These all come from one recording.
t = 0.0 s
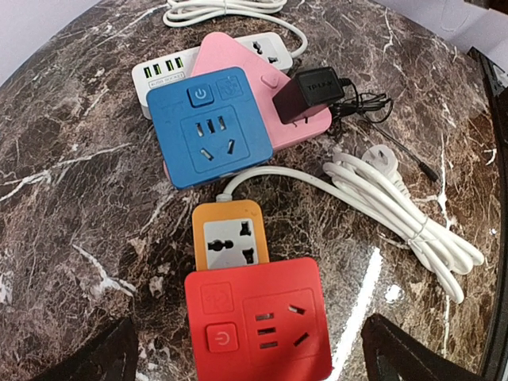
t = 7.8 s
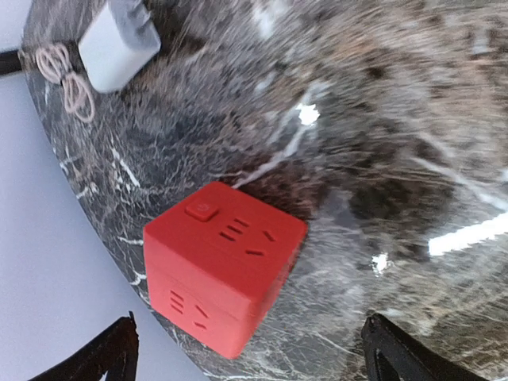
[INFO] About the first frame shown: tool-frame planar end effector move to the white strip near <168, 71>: left: 77 millimetres / up: 95 millimetres
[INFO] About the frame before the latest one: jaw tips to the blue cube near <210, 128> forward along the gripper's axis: 83 millimetres
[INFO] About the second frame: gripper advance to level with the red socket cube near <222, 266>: 20 millimetres
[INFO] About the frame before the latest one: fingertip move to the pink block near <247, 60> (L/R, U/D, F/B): left: 3 millimetres / up: 103 millimetres / forward: 178 millimetres
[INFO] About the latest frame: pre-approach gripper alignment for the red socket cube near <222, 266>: left: 12 millimetres / up: 19 millimetres
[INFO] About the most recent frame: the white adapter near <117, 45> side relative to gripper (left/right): left
